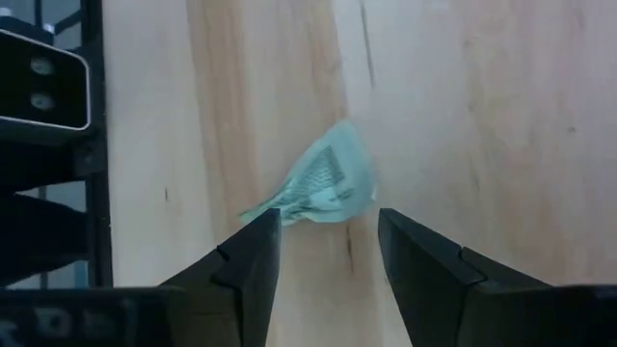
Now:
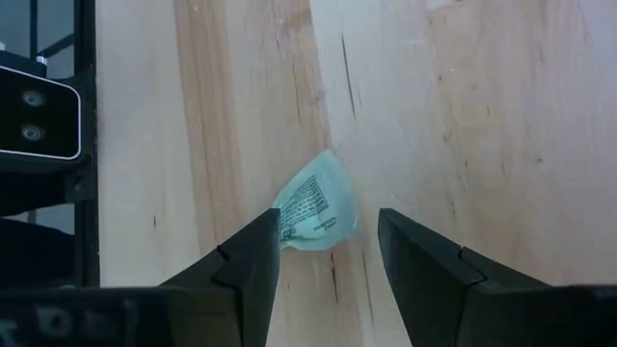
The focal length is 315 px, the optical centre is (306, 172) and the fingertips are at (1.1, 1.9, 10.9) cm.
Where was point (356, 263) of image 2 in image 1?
[373, 235]
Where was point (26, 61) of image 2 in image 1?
[32, 28]
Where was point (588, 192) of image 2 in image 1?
out of view
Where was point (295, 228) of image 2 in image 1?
[310, 200]
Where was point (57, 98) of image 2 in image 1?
[64, 68]
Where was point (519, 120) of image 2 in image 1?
[550, 87]
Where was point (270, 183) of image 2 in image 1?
[284, 154]
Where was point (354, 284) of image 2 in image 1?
[370, 256]
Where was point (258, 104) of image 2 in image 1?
[272, 74]
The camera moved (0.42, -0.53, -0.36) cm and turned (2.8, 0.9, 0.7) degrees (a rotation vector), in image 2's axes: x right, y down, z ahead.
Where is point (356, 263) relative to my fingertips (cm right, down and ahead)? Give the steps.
Match in image 1: (373, 235)
Lens distortion: small
With the camera's turn undone = (373, 235) rotated by (-2.8, -0.9, -0.7) degrees = (369, 250)
Parallax in x = 369 − 356 = 13 px
Pixels from centre = 369 − 306 = 63 px
Depth = (focal length × move right − pixels from centre × move ahead) / parallax = (315 × 0.42 − 63 × (-0.36)) / 13 = (132.3 − (-22.68)) / 13 = 154.98 / 13 = 11.9 cm
Right of the camera = (x − centre x) × depth / focal length = (356 − 306) × 11.9 / 315 = 1.9 cm
Down from the camera = (y − centre y) × depth / focal length = (263 − 172) × 11.9 / 315 = 3.4 cm
Offset = (right, down, depth) − fingertips = (1.9, 3.4, 11.9) − (1.1, 1.9, 10.9) = (0.8, 1.5, 1.0) cm
Between the fingers? no
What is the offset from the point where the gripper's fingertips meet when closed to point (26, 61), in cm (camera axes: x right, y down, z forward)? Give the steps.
Match in image 1: (32, 28)
Lens distortion: small
With the camera's turn undone = (32, 28) rotated by (-2.8, -0.9, -0.7) degrees = (27, 48)
Parallax in y = 48 − 61 = -13 px
Pixels from centre = 48 − 172 = -124 px
Depth = (focal length × move down − pixels from centre × move ahead) / parallax = (315 × (-0.53) − (-124) × (-0.36)) / (-13) = (-166.95 − 44.64) / (-13) = -211.59 / (-13) = 16.3 cm
Right of the camera ≈ -14.7 cm
Down from the camera ≈ -5.8 cm
Offset = (right, down, depth) − fingertips = (-14.7, -5.8, 16.3) − (1.1, 1.9, 10.9) = (-15.8, -7.7, 5.4) cm
Between the fingers? no
